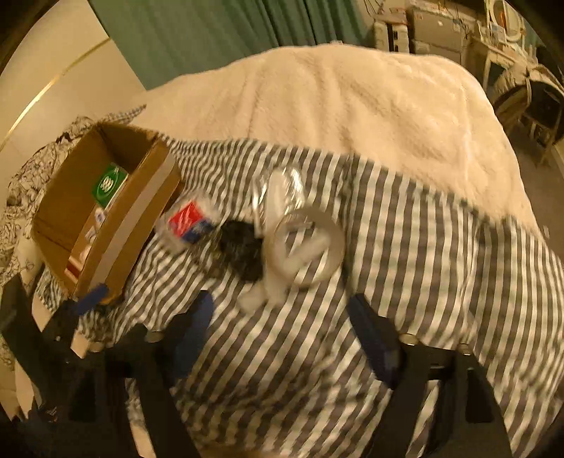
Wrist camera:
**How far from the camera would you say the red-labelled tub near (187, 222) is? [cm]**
About 26.4 cm.

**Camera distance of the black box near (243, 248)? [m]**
It's 0.231 m away.

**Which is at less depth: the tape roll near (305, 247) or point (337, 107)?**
The tape roll near (305, 247) is the nearer one.

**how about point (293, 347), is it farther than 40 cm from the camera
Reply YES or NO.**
NO

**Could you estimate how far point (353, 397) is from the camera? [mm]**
It's about 143 mm away.

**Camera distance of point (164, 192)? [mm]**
Close to 317 mm.

